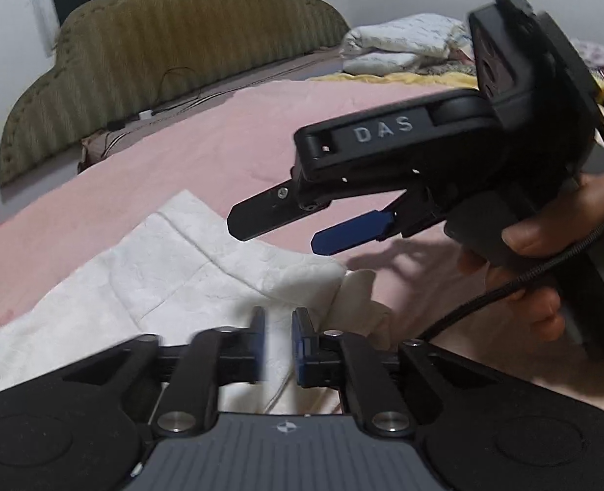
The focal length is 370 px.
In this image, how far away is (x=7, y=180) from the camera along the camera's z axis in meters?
1.073

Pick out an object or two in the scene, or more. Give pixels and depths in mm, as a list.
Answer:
- cream-white pants (171,287): 221 mm
- olive padded headboard (171,37): 1381 mm

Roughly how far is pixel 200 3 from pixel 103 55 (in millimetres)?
533

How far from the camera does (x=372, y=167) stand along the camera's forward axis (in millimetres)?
129

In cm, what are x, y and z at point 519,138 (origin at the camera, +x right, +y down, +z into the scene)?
(8.2, -3.9, 11.5)

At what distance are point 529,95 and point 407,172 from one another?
58 mm

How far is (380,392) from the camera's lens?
0.242ft

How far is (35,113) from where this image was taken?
3.580ft

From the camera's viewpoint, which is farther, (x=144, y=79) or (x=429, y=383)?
(x=144, y=79)

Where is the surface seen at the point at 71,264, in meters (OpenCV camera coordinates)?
(-0.260, 0.025, 0.357)

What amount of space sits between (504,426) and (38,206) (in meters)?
0.729

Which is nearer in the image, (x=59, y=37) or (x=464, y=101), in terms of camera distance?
(x=464, y=101)

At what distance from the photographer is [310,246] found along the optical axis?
276mm

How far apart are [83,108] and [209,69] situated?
2.069 feet

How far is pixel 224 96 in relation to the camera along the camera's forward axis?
52.25 inches

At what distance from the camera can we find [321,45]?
1.922 m

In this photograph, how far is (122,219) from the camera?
42.3cm

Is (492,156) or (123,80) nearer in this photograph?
(492,156)
